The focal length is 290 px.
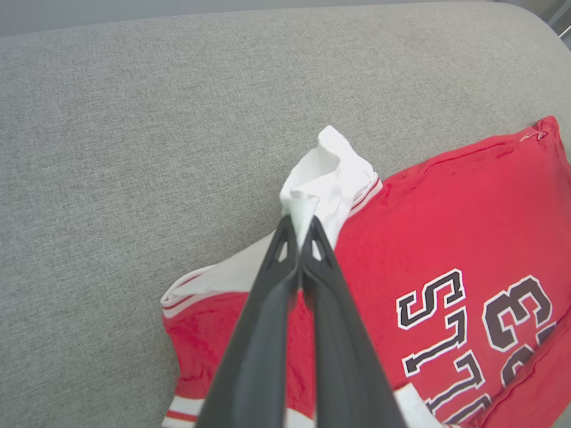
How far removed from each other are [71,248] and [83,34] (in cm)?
18.4

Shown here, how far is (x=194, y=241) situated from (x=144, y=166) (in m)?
0.063

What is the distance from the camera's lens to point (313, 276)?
78 mm

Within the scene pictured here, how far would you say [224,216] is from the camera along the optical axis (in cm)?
20.0

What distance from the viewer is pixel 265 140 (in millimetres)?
227

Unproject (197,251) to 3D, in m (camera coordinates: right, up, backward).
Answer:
(-0.057, -0.024, -0.190)

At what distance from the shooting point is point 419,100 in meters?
0.285

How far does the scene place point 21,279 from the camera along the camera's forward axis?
0.163 metres

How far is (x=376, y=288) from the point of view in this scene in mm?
211

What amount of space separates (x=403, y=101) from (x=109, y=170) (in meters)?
0.262

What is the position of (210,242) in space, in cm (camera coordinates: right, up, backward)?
(-4.9, -1.9, -19.3)

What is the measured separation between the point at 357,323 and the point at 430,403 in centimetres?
19.6

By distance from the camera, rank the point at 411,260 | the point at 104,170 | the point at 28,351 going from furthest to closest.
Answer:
the point at 411,260
the point at 104,170
the point at 28,351

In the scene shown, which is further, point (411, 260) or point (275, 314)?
point (411, 260)

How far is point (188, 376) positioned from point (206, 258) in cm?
6.7

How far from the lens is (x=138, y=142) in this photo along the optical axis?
203mm

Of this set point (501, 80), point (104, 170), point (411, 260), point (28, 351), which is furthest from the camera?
point (501, 80)

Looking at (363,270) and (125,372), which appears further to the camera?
(363,270)

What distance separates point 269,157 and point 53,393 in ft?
0.632

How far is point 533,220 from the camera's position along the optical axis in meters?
0.275

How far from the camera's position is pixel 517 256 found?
25.6cm

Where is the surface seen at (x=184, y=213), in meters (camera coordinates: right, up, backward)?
(-0.067, 0.000, -0.195)
